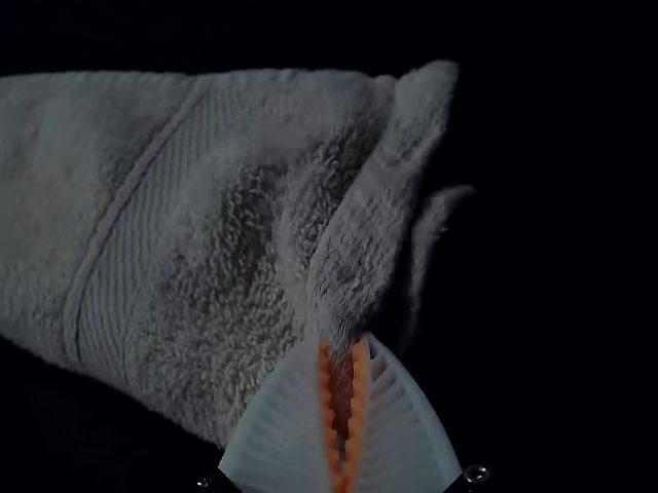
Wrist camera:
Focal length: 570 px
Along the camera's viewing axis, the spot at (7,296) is 18.1 cm out.
